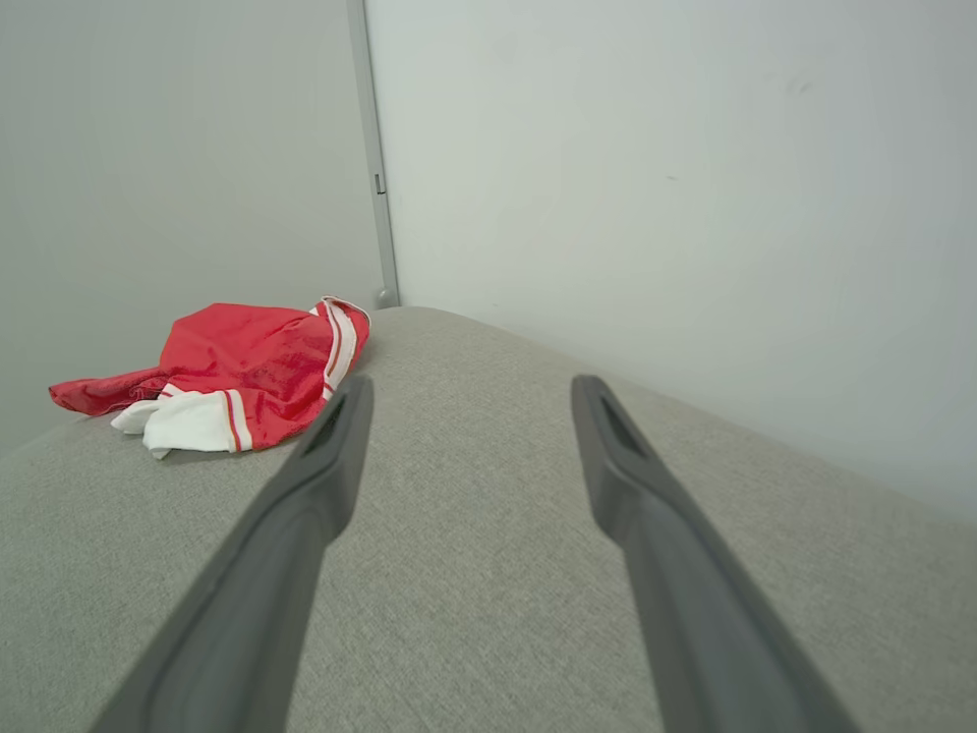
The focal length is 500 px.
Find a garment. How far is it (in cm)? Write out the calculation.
Pixel: (256, 362)
Endpoints: (50, 392), (349, 367)
Size in pixels = sqrt((349 - 50)**2 + (392 - 367)**2) = 300 px
Physical size ~ 27.9 cm
Depth = focal length * physical size / size in pixels = 500 * 27.9 / 300 = 46.5 cm
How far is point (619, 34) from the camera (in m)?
0.53
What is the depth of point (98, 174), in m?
0.64
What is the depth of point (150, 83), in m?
0.65
